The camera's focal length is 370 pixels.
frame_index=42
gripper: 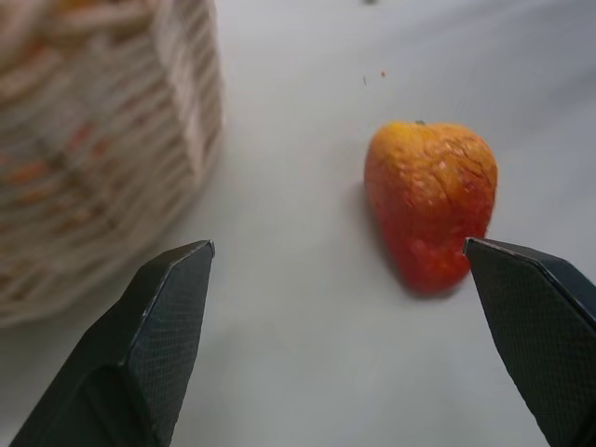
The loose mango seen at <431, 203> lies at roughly 0.141 m from the camera.
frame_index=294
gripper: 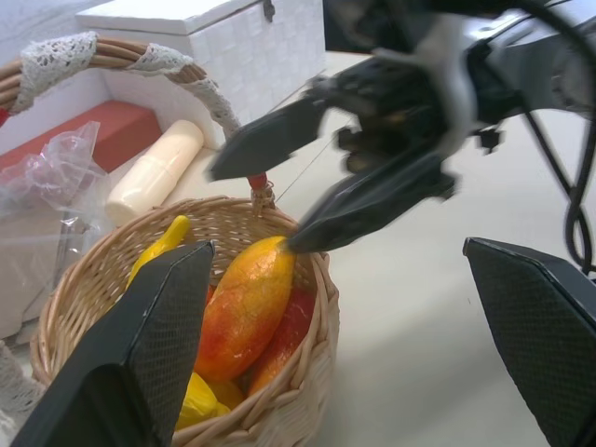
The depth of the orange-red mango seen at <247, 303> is 0.237 m.
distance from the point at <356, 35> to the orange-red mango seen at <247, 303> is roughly 0.165 m
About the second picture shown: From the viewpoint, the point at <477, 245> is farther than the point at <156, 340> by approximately 0.033 m.
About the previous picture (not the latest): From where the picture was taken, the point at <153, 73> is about 0.104 m away.
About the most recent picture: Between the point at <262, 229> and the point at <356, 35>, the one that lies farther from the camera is the point at <262, 229>.
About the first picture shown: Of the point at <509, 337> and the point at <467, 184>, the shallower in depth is the point at <509, 337>.
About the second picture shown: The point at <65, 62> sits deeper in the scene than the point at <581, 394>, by 0.075 m.
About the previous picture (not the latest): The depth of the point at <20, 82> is 0.074 m.
